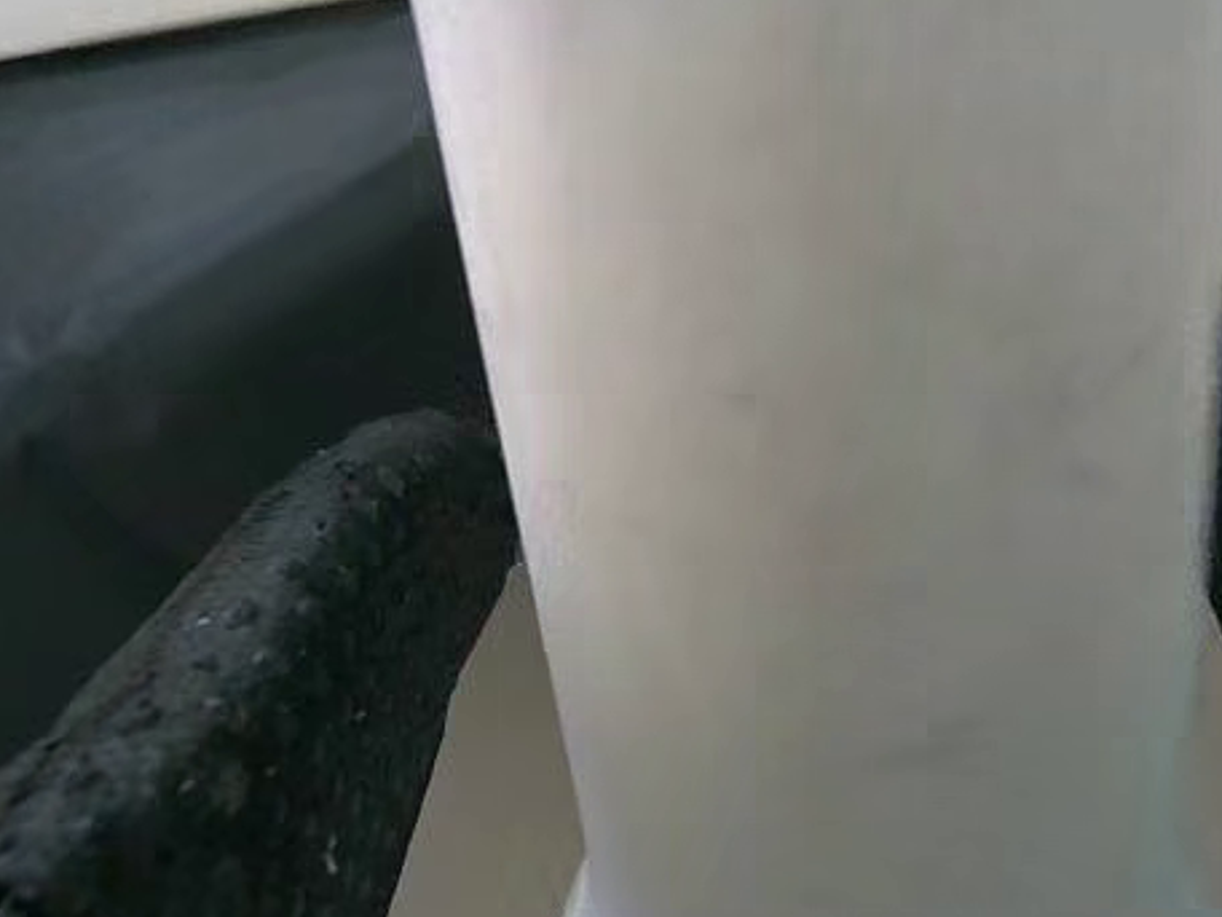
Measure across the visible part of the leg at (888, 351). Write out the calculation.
Physical span: about 4.9 cm
Endpoints: (486, 351), (1217, 351)
Apparent span = 1217 - 486 = 731 px
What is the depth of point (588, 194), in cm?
5.9
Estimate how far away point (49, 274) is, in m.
0.290
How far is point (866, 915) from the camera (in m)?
0.071
